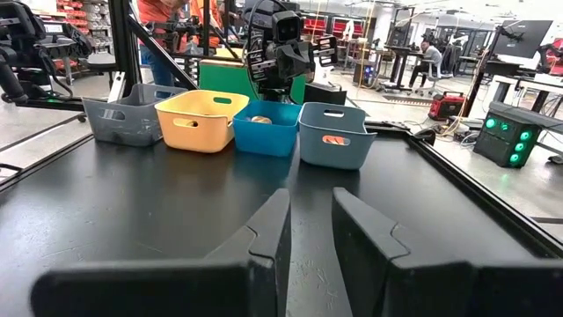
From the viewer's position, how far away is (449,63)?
13.842 ft

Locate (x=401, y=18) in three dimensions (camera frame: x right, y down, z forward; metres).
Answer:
(1.811, -2.116, 4.298)

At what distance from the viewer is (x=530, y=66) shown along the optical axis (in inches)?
122.46

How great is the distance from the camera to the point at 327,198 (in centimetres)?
43.6

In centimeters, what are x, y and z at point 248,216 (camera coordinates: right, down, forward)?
(-4.4, 7.5, 37.6)

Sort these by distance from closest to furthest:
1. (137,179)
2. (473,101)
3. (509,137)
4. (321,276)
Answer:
(321,276) < (137,179) < (509,137) < (473,101)

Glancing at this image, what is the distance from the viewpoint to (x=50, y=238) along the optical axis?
304 millimetres

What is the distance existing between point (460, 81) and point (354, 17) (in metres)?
1.87

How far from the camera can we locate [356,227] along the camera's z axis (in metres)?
0.08

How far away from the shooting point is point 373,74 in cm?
464.0

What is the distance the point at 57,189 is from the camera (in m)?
0.39

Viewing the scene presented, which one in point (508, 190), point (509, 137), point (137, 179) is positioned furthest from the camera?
point (509, 137)

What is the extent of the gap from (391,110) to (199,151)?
4051 mm

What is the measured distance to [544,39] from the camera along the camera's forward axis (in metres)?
3.01

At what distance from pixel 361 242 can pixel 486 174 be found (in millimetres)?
3257

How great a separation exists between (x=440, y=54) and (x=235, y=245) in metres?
4.88

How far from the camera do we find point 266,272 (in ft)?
0.17

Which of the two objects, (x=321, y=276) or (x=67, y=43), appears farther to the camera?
(x=67, y=43)

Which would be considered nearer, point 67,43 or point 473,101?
point 67,43

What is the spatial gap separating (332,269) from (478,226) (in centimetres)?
24.9

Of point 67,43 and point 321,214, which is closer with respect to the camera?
point 321,214

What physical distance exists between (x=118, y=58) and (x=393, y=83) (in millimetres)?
4632

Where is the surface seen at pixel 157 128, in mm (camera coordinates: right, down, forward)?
(-248, -62, 569)
